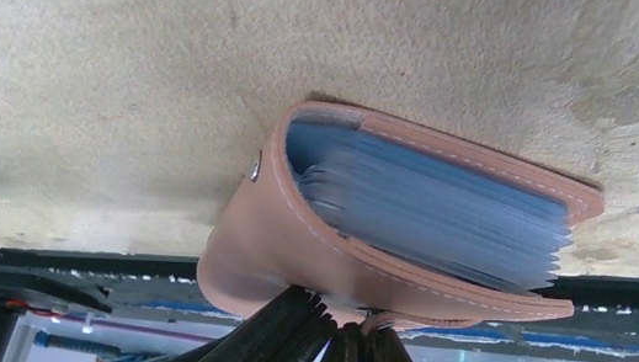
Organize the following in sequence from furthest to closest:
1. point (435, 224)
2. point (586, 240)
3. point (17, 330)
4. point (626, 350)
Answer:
1. point (17, 330)
2. point (626, 350)
3. point (586, 240)
4. point (435, 224)

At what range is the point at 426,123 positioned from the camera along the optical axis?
10.1cm

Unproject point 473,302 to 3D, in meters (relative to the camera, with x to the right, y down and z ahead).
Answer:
(0.031, 0.025, 0.105)

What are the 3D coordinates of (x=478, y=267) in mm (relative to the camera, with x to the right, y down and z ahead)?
(33, 18, 109)

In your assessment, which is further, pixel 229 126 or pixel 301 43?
pixel 229 126

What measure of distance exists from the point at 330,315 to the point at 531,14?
0.093 metres

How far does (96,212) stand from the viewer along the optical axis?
197 millimetres

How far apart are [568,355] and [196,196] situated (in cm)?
23.1

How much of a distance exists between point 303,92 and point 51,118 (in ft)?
0.217

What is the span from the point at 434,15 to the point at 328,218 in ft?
0.136

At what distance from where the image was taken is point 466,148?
4.06 inches

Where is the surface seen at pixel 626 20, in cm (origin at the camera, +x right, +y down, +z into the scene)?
(4.0, -2.1, 6.8)

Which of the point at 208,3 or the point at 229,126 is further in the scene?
the point at 229,126

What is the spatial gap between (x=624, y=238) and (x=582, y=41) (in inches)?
3.30

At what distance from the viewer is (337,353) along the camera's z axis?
0.112m

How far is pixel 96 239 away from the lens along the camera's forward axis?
0.779ft

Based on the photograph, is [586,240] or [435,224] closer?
[435,224]

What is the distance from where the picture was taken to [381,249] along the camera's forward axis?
10.3 cm

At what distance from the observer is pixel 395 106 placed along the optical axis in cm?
9.7

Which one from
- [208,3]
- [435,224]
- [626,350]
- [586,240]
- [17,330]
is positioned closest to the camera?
[208,3]

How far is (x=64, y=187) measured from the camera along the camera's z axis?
0.177 m

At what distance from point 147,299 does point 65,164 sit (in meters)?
0.217

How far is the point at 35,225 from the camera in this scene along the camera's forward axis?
0.766 ft
